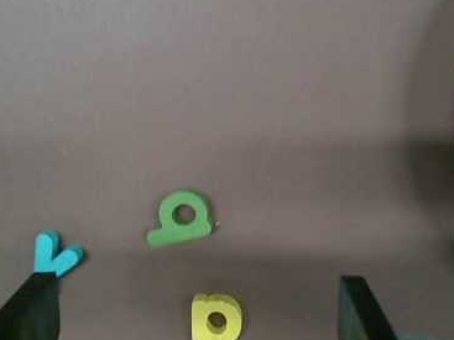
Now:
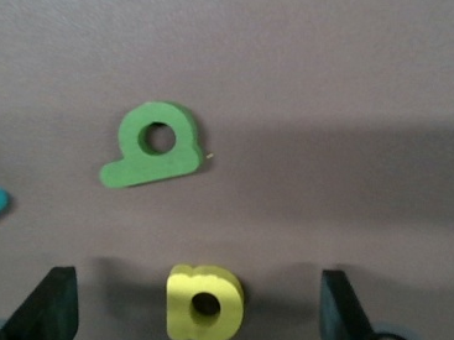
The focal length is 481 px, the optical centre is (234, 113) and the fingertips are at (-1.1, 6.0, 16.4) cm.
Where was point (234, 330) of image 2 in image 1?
[236, 336]
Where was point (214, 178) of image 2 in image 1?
[221, 238]
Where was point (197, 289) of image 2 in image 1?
[211, 310]
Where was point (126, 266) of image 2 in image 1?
[164, 296]
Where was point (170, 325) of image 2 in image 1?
[193, 334]
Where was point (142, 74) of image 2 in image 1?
[173, 171]
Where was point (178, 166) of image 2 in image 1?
[198, 231]
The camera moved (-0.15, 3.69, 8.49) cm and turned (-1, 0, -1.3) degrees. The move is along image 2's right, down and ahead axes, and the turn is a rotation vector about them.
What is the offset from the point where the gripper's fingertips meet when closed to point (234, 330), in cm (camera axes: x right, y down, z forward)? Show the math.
Match in image 1: (236, 336)
Lens distortion: small
With the camera's turn undone = (236, 336) rotated by (1, 0, 1.3) degrees = (231, 326)
Parallax in y = 326 − 330 = -4 px, too small to triangulate
Estimated depth ≈ 15.4 cm
Right of the camera = (x − centre x) × depth ÷ focal length = (234 − 234) × 15.4 ÷ 481 = 0.0 cm
Down from the camera = (y − centre y) × depth ÷ focal length = (330 − 113) × 15.4 ÷ 481 = 6.9 cm
Offset = (right, down, depth) − fingertips = (0.0, 6.9, 15.4) − (-1.1, 6.0, 16.4) = (1.1, 0.9, -1.0) cm
If I closed now, would that point be between the fingertips? yes
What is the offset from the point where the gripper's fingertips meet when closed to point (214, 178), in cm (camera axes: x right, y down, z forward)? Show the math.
Match in image 1: (221, 238)
Lens distortion: small
With the camera's turn undone = (221, 238) rotated by (1, 0, 1.3) degrees = (218, 229)
Parallax in y = 229 − 178 = 51 px
Pixels from centre = 229 − 113 = 116 px
Depth = (focal length × move down − pixels from centre × move ahead) ÷ parallax = (481 × 3.69 − 116 × 8.49) ÷ 51 = (1774.89 − 984.84) ÷ 51 = 790.05 ÷ 51 = 15.5 cm
Right of the camera = (x − centre x) × depth ÷ focal length = (214 − 234) × 15.5 ÷ 481 = -0.6 cm
Down from the camera = (y − centre y) × depth ÷ focal length = (178 − 113) × 15.5 ÷ 481 = 2.1 cm
Offset = (right, down, depth) − fingertips = (-0.6, 2.1, 15.5) − (-1.1, 6.0, 16.4) = (0.5, -3.9, -0.9) cm
If I closed now, would that point be between the fingertips? no
